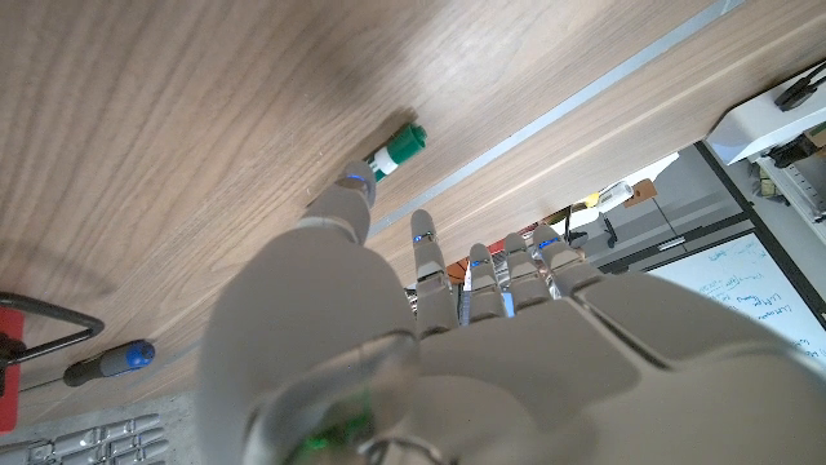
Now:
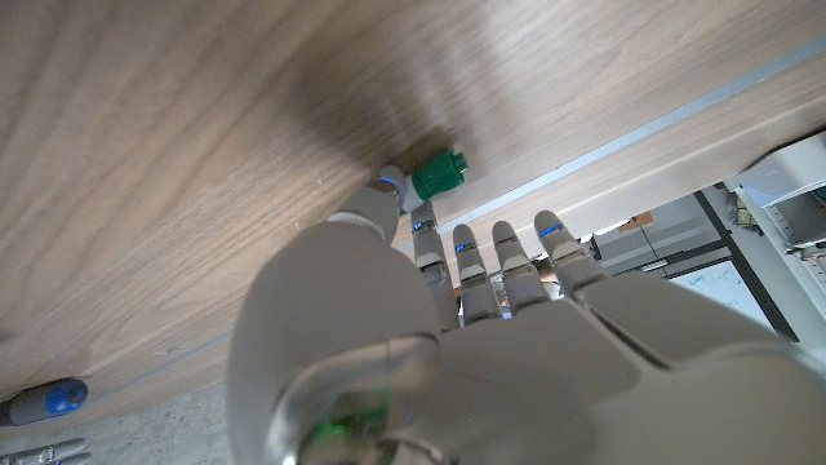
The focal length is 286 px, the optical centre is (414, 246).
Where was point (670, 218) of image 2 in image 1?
[688, 194]
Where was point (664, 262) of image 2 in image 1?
[682, 239]
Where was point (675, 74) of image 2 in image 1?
[579, 53]
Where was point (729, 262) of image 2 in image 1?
[752, 235]
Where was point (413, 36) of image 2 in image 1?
[368, 48]
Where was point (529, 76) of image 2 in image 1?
[457, 66]
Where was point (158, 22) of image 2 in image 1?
[223, 57]
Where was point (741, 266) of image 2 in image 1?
[765, 238]
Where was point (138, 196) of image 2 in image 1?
[204, 168]
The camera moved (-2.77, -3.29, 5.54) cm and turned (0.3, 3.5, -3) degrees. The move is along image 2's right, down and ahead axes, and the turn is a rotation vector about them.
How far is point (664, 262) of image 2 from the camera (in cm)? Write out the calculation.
Same point in image 1: (682, 239)
Lens distortion: small
Corrected for the turn = (682, 239) rotated by (-0.3, -3.5, 3) degrees = (651, 254)
Shift in x = 651 - 664 = -13 px
Pixels from centre = 651 - 414 = 237 px
Depth = (focal length × move right - pixels from centre × move ahead) / shift = (286 × (-2.77) - 237 × 5.54) / (-13) = (-792.22 - 1312.98) / (-13) = -2105.2 / (-13) = 161.9 cm
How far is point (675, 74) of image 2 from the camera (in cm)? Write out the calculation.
Same point in image 1: (579, 53)
Lens distortion: small, but non-square pixels can throw off triangulation
Depth by eye ≈ 14.6 cm
